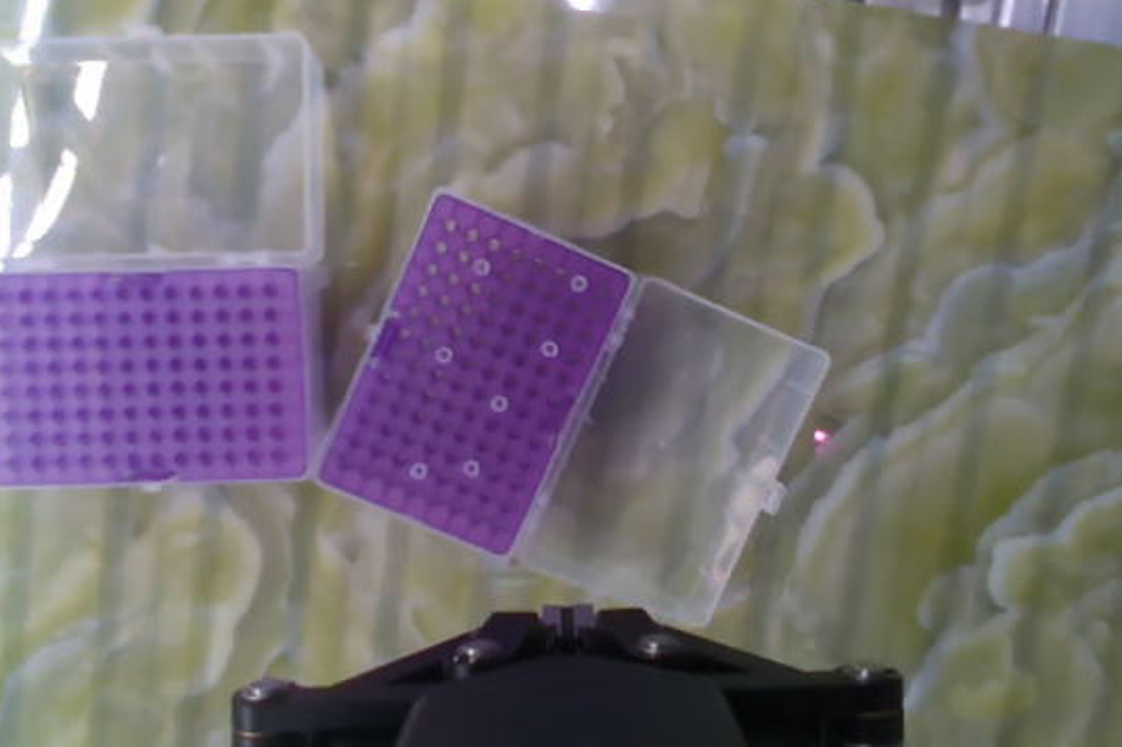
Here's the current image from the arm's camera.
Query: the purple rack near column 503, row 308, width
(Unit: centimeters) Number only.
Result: 8.1
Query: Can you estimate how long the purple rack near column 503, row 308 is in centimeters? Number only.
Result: 12.0
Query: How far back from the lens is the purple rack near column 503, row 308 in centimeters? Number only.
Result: 35.4
